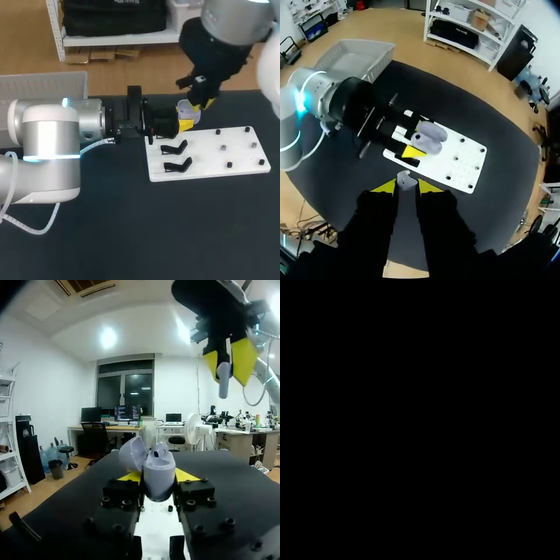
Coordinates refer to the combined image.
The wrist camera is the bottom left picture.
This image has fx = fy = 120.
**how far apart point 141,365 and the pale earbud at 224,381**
The distance is about 3206 mm.

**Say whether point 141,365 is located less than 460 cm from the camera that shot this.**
Yes

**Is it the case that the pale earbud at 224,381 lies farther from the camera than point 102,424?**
No

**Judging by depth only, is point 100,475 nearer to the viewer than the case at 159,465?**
No

